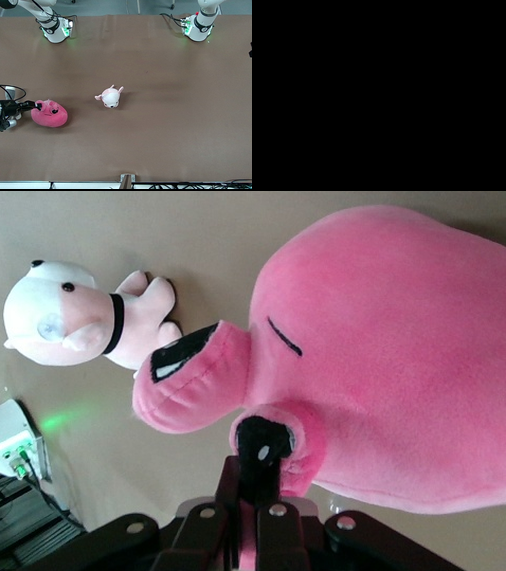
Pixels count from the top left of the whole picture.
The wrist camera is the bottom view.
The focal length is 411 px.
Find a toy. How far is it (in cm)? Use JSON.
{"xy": [435, 359], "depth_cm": 18.2}
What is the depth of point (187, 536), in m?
0.105
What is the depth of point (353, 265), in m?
0.206
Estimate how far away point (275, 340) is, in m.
0.204
